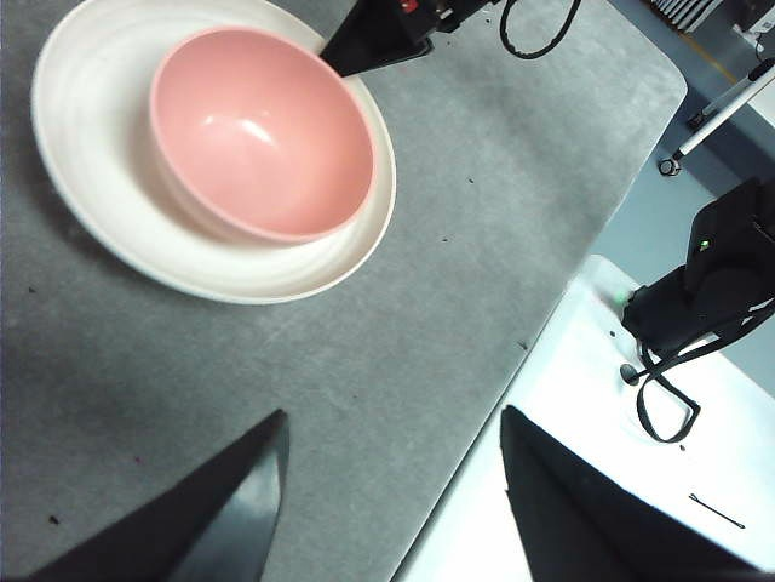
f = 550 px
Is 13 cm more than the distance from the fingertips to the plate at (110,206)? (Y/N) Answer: N.
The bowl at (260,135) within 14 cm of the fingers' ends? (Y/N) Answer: N.
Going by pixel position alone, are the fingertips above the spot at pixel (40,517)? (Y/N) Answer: Y.
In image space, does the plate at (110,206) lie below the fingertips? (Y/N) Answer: N.
